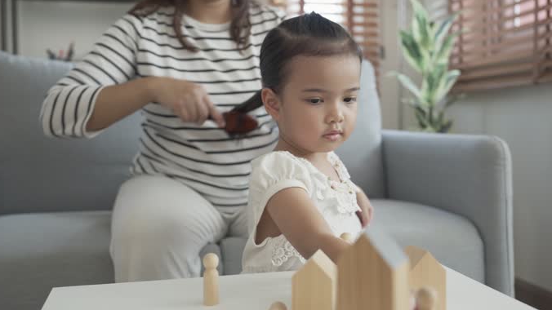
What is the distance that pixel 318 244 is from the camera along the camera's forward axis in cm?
67

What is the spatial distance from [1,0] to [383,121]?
6.59 feet

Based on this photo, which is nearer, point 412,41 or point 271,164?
point 271,164

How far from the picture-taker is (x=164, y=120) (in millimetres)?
1309

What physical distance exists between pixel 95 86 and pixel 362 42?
1.99 metres

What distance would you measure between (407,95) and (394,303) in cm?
270

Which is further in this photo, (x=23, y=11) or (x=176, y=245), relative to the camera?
(x=23, y=11)

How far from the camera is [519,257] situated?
221 cm

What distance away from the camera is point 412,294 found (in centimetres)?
49

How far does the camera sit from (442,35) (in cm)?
242

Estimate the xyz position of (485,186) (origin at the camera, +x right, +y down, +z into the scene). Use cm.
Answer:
(57, 9, 144)

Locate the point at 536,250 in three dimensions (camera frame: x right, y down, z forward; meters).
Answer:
(1.03, 0.38, 2.11)

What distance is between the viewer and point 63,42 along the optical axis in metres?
2.69

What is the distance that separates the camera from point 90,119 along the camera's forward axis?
1186 millimetres

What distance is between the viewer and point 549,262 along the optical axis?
203 cm

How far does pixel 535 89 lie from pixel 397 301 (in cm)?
196

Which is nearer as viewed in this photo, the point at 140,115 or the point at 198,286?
the point at 198,286

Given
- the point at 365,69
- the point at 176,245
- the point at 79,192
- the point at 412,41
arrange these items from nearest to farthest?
the point at 176,245 < the point at 79,192 < the point at 365,69 < the point at 412,41

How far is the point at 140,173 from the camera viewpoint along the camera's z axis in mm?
1361

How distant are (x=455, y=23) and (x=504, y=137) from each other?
708mm

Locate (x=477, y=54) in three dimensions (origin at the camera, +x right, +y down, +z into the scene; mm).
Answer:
(948, -475, 2499)

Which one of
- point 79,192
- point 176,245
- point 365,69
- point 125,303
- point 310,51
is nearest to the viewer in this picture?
point 125,303

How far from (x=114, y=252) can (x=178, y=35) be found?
1.86ft
